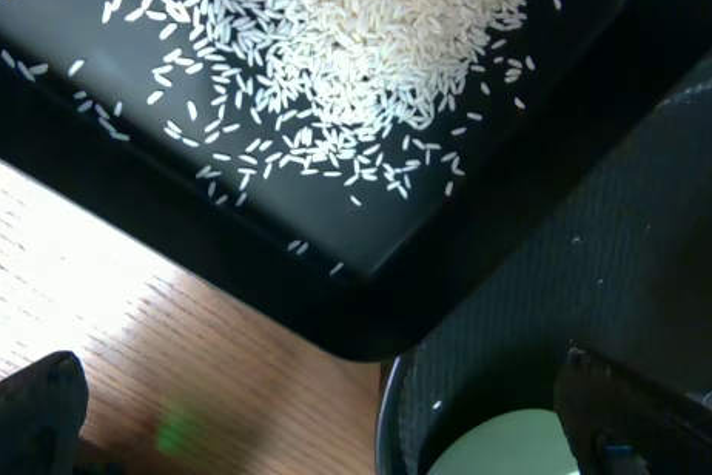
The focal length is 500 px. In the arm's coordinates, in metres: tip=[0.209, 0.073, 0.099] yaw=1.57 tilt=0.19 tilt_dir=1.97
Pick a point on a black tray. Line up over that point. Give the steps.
Black tray: at (615, 48)
Going straight down, the gripper lands at: (273, 181)
Gap right in the picture ≈ 0.129 m
Gap up in the picture ≈ 0.051 m
Picture right, in the arm's axes = (cos(yaw), sin(yaw)) = (cos(1.57), sin(1.57)) = (0.001, 1.000)
Picture up, in the arm's axes = (-sin(yaw), cos(yaw)) = (-1.000, 0.001)
Move = gap right * picture right + gap up * picture up = 0.129 * (0.001, 1.000) + 0.051 * (-1.000, 0.001) = (-0.051, 0.129) m
Target = tip + move = (0.209, 0.073) + (-0.051, 0.129) = (0.158, 0.202) m
Distance to move = sqrt((-0.051)^2 + 0.129^2) = 0.139 m
Already lined up (within 0.02 m)? 0.139 >= 0.02, so no
